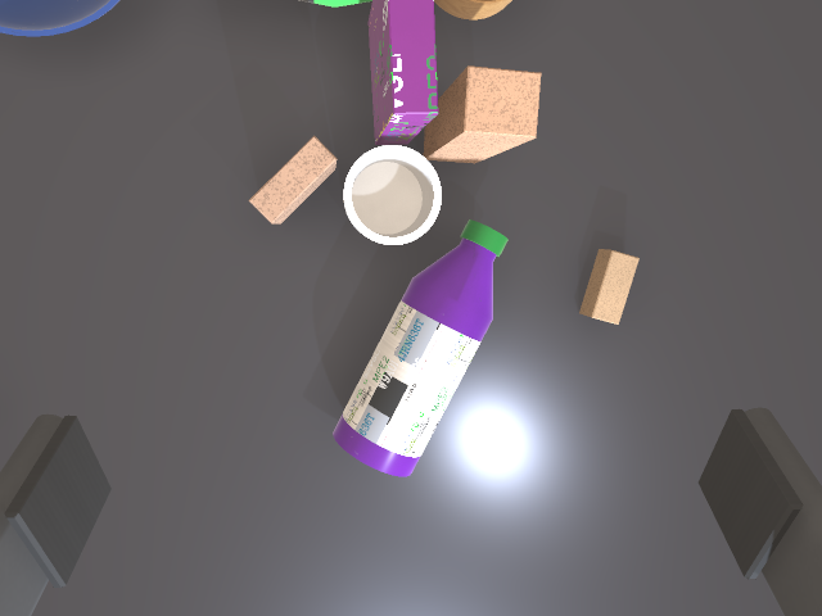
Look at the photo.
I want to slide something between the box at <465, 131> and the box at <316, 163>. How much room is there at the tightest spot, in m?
0.062

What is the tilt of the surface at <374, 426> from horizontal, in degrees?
26

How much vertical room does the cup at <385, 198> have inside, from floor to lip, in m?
0.040

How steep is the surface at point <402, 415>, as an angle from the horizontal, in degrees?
2

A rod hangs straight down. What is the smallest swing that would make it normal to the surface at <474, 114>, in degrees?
0

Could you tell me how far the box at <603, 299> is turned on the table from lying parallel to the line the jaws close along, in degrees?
74

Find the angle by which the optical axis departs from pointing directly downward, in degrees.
11

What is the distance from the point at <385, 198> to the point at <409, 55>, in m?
0.127

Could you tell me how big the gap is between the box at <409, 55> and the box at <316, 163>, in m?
0.033

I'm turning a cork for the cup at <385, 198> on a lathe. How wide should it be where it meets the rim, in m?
0.052

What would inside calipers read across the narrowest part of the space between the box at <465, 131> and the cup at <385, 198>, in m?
0.007

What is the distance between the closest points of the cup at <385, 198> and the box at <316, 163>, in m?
0.009

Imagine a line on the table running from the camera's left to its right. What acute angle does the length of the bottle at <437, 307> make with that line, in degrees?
62

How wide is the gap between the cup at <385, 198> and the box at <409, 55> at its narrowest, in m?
0.006

